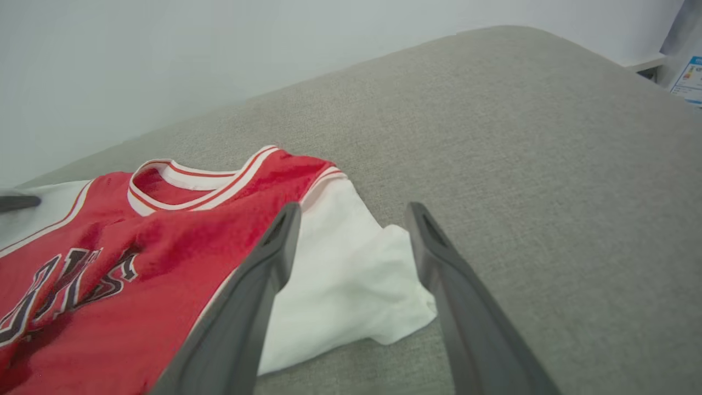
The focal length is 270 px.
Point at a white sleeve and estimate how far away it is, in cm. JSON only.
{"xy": [354, 297], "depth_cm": 14.7}
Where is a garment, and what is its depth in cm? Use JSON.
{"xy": [123, 254], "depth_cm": 18.7}
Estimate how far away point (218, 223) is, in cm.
19.0
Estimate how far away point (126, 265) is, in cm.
18.6
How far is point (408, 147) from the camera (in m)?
0.22
